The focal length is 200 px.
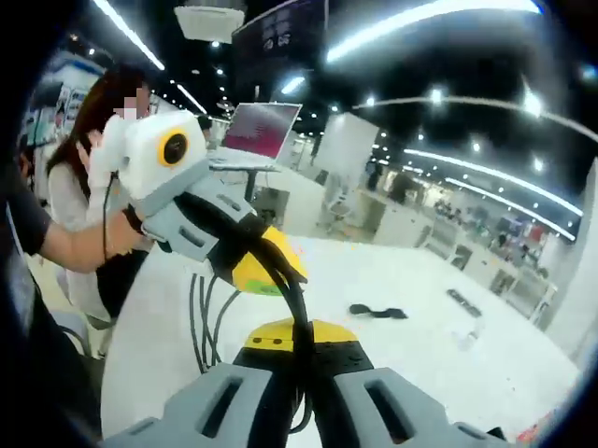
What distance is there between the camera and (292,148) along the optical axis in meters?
4.637

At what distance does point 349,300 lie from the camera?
370 millimetres

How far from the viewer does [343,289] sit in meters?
0.399

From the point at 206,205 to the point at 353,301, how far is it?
0.329 m

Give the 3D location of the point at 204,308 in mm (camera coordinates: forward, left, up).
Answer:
(239, 155, -122)

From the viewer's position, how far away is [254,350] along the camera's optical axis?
0.222ft

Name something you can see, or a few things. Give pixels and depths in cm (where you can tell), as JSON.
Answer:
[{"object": "person", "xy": [79, 187]}, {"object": "open laptop", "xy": [262, 129], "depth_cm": 66.1}, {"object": "desktop", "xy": [402, 271], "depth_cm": 57.5}, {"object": "black Velcro strap", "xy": [378, 311], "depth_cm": 35.2}, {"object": "cable", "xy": [291, 289]}]

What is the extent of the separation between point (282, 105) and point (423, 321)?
80.0cm

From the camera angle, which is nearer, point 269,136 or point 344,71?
point 269,136

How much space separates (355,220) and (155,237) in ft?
11.917

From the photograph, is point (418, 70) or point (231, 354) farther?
point (418, 70)

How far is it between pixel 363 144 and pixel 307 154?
1.371 m

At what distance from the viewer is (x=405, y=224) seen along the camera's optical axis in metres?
2.457

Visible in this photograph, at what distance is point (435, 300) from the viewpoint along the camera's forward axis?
43.8 cm

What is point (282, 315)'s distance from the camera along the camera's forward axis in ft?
0.922

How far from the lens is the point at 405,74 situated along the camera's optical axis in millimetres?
2070

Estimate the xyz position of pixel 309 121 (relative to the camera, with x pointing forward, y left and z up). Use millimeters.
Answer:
(4559, 31, 2606)

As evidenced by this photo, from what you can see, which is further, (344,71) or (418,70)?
(344,71)
